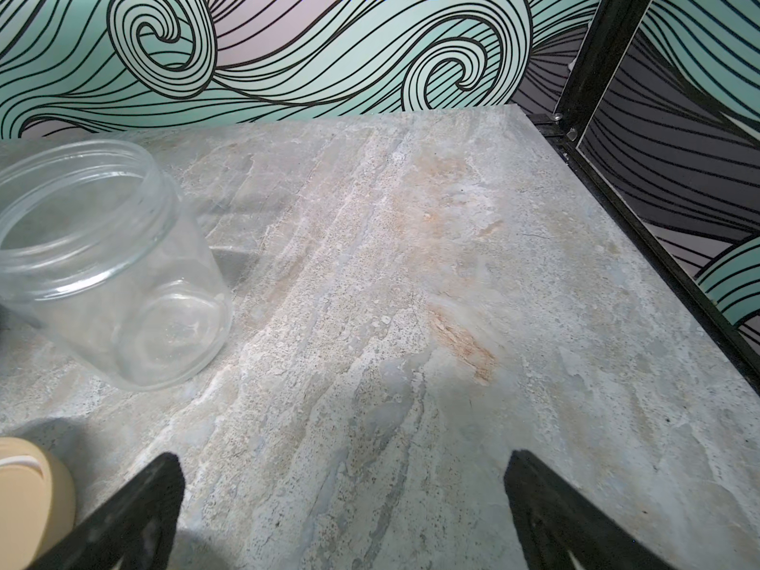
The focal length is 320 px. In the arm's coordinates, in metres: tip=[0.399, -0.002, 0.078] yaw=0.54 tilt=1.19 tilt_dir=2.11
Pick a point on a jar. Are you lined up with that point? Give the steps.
Jar: pixel (79, 239)
Where the gripper would land if lowered straight down: (343, 513)
Error right in the picture ≈ -0.096 m
Error up in the picture ≈ 0.064 m
Picture right, in the arm's axes = (cos(yaw), sin(yaw)) = (cos(0.54), sin(0.54)) = (0.858, 0.514)
Picture up, in the arm's axes = (-sin(yaw), cos(yaw)) = (-0.514, 0.858)
Move = error right × picture right + error up × picture up = -0.096 × (0.858, 0.514) + 0.064 × (-0.514, 0.858) = (-0.115, 0.006) m
New position = tip + move = (0.399, -0.002) + (-0.115, 0.006) = (0.284, 0.004) m
Distance to move = √((-0.115)² + 0.006²) = 0.115 m
Lined up (within 0.02 m)? 0.115 ≥ 0.02, so no
